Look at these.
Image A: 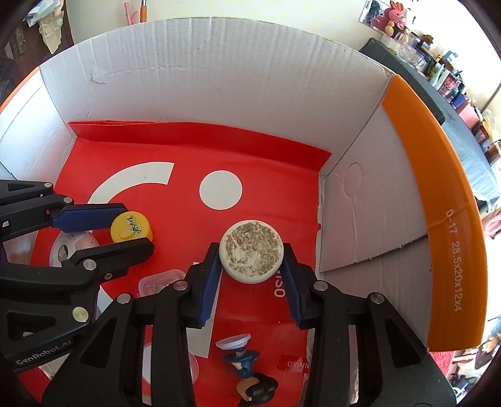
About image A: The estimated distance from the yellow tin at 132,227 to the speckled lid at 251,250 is 82 millimeters.
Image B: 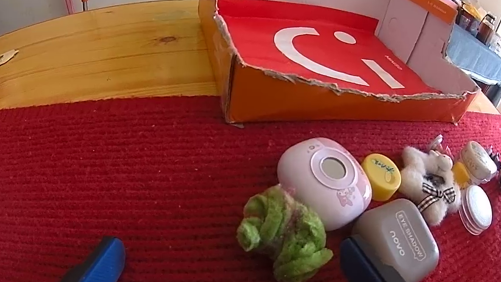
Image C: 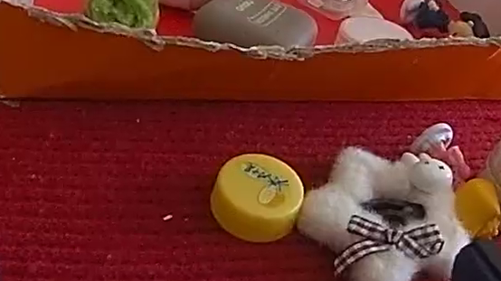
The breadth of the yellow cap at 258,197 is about 29 millimeters.
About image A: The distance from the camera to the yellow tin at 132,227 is 112 millimeters.
